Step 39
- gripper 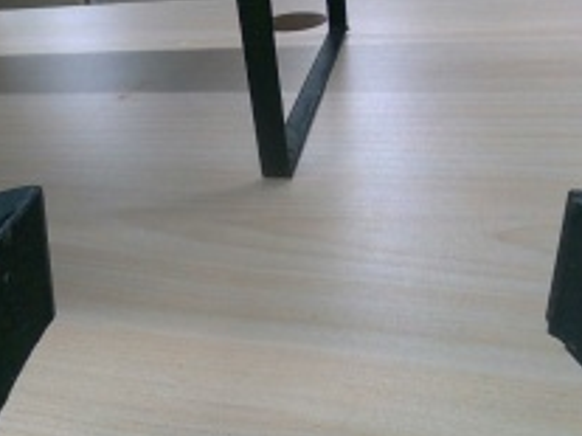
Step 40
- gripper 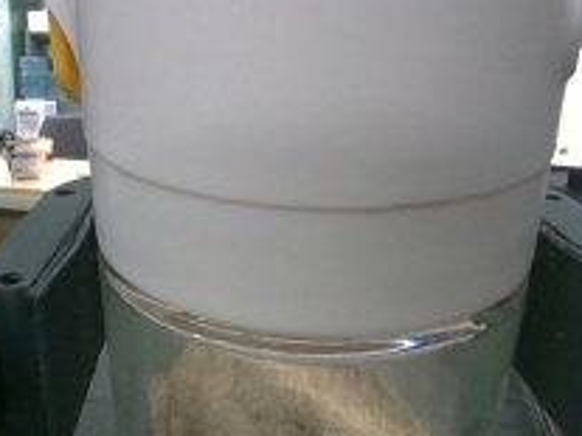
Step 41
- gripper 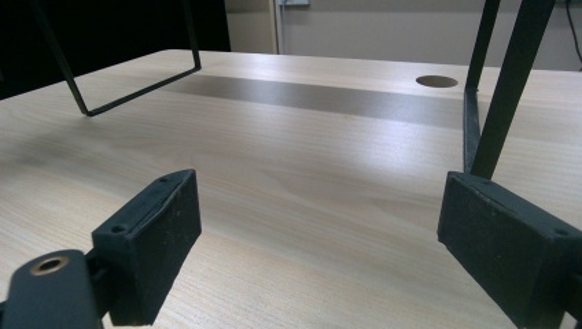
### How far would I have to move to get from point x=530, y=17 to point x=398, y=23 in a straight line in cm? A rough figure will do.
Roughly 128 centimetres.

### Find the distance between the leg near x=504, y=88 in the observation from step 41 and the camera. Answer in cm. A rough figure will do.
Roughly 12 centimetres.

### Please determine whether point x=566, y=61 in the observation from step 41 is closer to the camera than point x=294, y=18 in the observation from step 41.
Yes.

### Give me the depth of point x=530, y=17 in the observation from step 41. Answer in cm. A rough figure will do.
Roughly 11 centimetres.

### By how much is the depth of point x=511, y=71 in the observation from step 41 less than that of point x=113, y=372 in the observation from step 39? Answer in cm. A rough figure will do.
10 centimetres.

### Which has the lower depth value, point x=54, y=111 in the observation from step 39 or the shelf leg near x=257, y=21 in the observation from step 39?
The shelf leg near x=257, y=21 in the observation from step 39.

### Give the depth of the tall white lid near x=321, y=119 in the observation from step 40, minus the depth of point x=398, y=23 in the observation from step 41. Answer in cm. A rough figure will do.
-117 centimetres.

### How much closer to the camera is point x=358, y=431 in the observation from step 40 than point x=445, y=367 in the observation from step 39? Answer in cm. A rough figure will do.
14 centimetres.

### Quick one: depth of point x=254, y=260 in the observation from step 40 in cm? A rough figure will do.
Roughly 6 centimetres.

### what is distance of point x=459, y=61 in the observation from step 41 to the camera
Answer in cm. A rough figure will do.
Roughly 119 centimetres.

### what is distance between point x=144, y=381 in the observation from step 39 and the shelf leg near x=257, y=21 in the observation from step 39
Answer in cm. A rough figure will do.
Roughly 17 centimetres.

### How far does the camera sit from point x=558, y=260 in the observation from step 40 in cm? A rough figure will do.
Roughly 9 centimetres.

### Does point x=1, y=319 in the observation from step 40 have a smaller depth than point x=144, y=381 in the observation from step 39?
Yes.

